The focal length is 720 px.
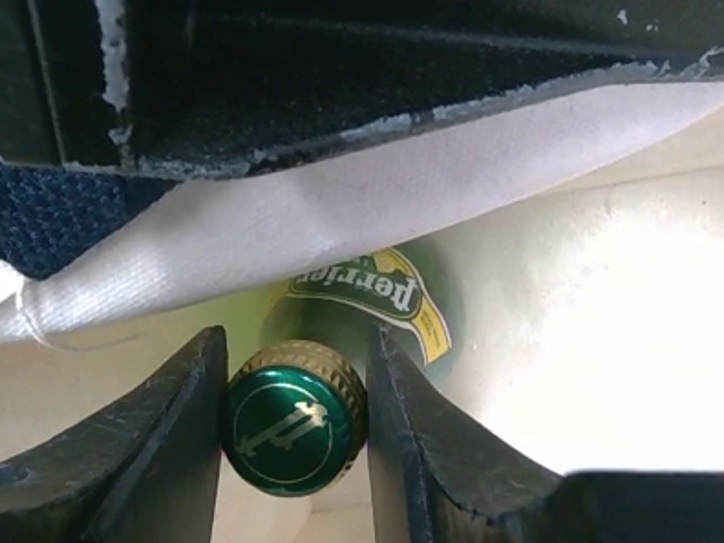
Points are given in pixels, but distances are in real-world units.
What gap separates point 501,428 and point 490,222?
3.48 inches

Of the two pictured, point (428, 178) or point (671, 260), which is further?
point (671, 260)

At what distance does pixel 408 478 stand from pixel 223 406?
4.6 cm

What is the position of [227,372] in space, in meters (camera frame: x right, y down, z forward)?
(-0.022, 0.016, 0.115)

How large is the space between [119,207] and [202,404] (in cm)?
3.1

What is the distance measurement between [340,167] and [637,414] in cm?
24.8

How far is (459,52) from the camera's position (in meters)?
0.067

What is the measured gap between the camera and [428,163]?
0.316ft

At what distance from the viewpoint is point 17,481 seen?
7.0 centimetres

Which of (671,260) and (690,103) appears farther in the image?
(671,260)

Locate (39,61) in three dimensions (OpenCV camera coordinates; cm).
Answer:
(-2.2, -1.4, 4.7)

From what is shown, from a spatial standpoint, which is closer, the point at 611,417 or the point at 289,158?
the point at 289,158

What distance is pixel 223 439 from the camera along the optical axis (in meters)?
0.110

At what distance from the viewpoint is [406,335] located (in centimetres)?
20.0

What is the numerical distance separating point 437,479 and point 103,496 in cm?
3.3

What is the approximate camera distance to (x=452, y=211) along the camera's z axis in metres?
0.103

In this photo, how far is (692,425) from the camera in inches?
11.70

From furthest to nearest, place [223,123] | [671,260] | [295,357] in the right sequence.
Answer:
[671,260], [295,357], [223,123]

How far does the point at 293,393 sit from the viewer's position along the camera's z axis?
12.8 centimetres

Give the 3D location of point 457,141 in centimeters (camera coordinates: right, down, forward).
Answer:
(1.2, -1.7, 9.5)

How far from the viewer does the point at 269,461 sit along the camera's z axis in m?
0.131

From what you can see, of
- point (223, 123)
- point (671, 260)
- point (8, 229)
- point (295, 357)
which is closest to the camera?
point (223, 123)
